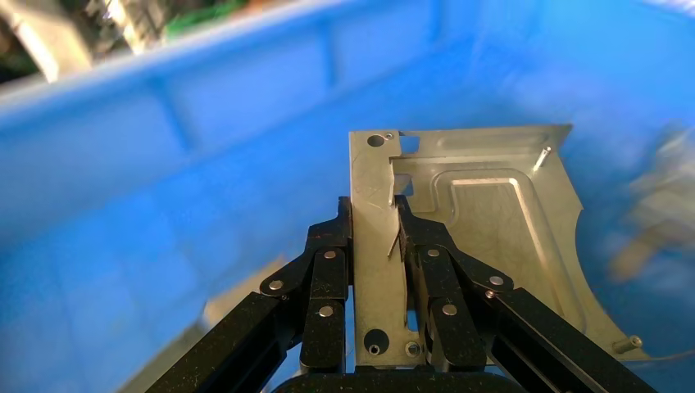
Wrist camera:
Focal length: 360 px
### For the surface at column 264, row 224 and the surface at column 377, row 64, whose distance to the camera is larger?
I'd go with the surface at column 377, row 64.

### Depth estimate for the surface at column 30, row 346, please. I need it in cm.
Approximately 16.9cm.

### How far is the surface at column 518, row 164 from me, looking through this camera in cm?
19.8cm from the camera.

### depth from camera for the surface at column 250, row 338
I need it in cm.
Roughly 9.0cm from the viewpoint.

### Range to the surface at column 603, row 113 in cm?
Its depth is about 28.0cm.

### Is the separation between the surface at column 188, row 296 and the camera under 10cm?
no

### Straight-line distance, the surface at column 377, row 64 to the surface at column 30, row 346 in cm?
About 28.7cm, straight-line.

